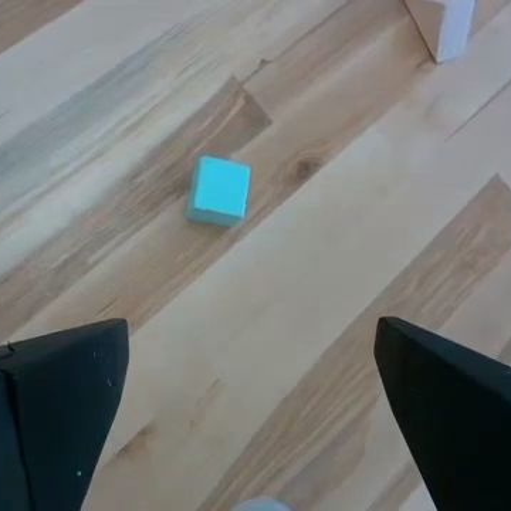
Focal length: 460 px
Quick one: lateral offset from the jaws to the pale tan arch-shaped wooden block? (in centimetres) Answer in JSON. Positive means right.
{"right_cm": 15.9}
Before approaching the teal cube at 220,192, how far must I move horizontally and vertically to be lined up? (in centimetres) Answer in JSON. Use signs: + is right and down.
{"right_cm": -0.5, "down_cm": -0.3}
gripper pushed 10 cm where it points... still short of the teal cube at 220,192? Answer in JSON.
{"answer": true}
